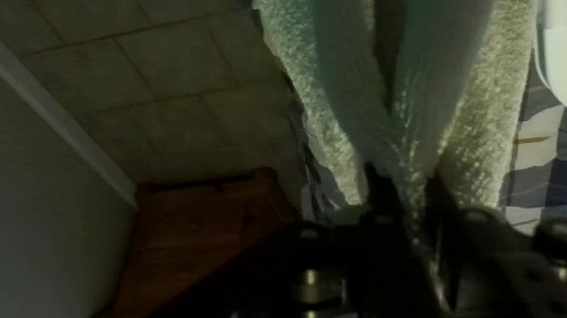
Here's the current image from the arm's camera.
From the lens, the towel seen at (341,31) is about 16 centimeters away.
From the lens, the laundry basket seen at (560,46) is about 36 centimeters away.
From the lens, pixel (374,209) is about 14 centimeters away.
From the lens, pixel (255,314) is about 10 centimeters away.
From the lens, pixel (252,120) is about 206 centimeters away.
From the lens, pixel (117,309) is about 222 centimeters away.
